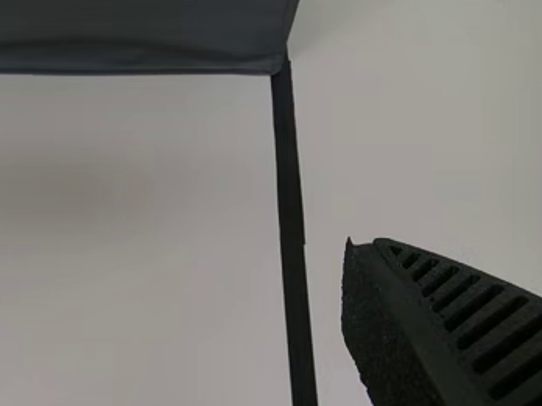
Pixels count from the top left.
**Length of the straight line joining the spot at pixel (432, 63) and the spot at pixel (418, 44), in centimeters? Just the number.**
2.4

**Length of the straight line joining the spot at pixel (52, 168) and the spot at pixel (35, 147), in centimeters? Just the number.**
2.5

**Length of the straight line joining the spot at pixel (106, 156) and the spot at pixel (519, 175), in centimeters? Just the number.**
34.5

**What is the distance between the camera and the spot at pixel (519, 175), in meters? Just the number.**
0.546

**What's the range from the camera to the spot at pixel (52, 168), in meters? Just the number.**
0.471

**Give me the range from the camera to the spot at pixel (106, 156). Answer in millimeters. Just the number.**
485

